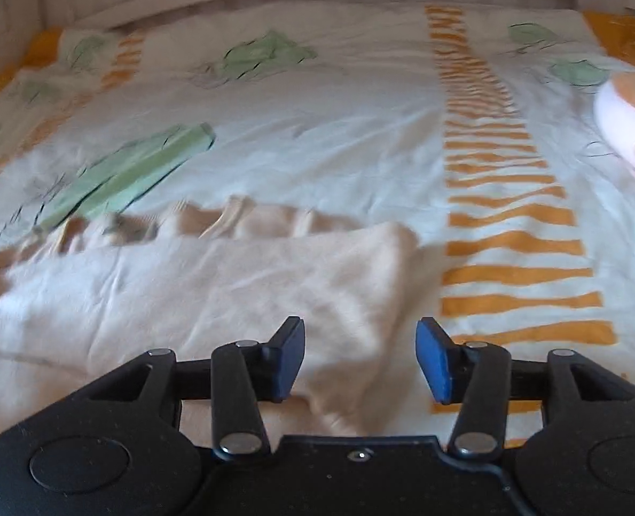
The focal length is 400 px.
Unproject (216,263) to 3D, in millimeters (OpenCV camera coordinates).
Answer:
(-65, 4, 249)

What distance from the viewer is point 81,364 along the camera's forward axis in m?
0.200

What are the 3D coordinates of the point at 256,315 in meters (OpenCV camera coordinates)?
(-0.033, 0.031, 0.213)

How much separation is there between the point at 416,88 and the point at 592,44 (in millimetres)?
529

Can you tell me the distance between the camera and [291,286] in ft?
0.735

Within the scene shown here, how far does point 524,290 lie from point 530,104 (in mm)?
376

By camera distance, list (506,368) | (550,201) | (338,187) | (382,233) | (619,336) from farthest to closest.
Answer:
(338,187), (550,201), (382,233), (619,336), (506,368)

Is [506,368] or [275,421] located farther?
[275,421]

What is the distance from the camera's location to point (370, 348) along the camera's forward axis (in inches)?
7.22

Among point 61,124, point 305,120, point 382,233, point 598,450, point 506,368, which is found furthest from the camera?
point 61,124

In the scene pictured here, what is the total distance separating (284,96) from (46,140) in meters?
0.507

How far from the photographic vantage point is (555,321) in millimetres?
181

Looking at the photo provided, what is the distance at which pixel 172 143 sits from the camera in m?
0.464

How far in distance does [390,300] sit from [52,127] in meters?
0.847

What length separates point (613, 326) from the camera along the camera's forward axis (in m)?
0.166

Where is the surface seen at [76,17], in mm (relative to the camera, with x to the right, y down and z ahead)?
(-875, -807, 1015)

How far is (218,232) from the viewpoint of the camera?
0.914 ft

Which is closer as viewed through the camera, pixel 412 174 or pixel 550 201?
pixel 550 201

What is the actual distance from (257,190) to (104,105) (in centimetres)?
63.5

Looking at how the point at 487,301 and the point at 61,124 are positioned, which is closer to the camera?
the point at 487,301

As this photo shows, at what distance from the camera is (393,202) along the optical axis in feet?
0.996

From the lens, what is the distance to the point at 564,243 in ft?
0.746

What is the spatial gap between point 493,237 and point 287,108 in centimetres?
36.0
